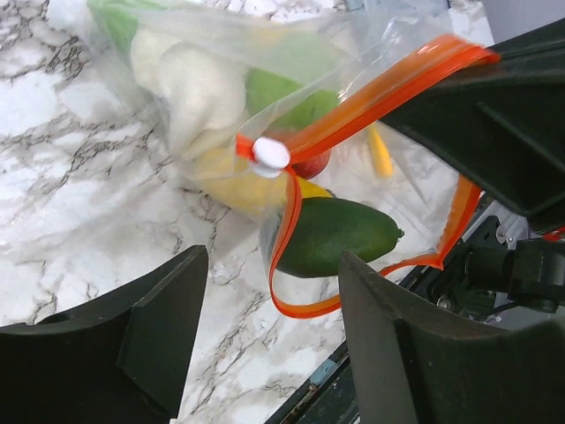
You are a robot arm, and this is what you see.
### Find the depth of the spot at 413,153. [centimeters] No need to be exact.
47 centimeters

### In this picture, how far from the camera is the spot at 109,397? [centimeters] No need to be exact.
7 centimeters

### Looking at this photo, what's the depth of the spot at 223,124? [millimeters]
256 millimeters

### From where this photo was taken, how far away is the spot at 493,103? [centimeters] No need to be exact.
12 centimeters

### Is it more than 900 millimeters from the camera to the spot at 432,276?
no

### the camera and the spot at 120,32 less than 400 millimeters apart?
yes

